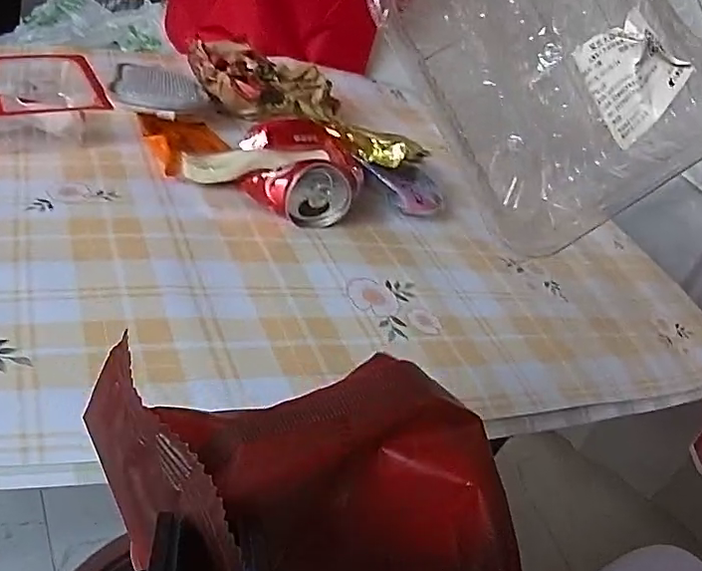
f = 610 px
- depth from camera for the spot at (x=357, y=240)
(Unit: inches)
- Estimated at 19.1 inches.
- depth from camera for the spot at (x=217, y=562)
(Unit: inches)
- Estimated at 4.1 inches.
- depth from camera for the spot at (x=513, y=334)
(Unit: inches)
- Estimated at 18.2 inches.
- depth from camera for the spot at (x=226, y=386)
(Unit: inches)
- Estimated at 12.4 inches.
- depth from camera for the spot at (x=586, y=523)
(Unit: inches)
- Estimated at 40.6 inches.
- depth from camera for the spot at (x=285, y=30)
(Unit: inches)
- Estimated at 30.8 inches.
